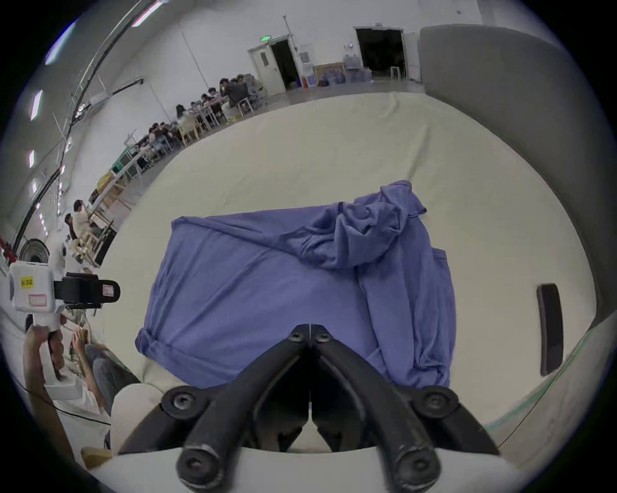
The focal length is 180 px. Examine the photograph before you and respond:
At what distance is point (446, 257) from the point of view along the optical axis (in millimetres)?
217

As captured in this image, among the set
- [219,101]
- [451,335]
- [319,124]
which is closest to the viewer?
[451,335]

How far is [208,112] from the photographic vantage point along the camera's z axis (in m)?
3.621

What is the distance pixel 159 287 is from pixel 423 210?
0.565 meters

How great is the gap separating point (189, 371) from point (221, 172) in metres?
0.587

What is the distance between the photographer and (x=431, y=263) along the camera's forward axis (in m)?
0.217

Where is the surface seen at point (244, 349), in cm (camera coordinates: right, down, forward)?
(-9.1, 14.5, 22.2)

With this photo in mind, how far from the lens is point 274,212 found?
341 millimetres

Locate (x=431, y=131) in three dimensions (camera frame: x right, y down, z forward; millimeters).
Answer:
(393, -368, 420)

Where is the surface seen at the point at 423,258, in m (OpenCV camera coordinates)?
(0.160, 0.017, 0.221)

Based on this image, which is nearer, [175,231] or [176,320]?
[176,320]

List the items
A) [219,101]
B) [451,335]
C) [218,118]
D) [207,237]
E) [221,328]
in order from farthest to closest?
[218,118]
[219,101]
[207,237]
[221,328]
[451,335]

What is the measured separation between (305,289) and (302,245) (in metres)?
0.069

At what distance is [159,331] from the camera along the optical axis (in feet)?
0.864

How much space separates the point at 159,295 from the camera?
1.015 feet

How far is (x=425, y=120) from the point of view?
474mm

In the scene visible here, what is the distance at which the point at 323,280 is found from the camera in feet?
0.809

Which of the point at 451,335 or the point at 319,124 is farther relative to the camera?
the point at 319,124

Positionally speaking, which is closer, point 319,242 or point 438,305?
point 438,305

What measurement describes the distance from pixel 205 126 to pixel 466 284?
20.482 ft

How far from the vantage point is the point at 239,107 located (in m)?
3.510

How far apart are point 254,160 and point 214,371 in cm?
56.6

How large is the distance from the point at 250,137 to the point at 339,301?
2.653ft
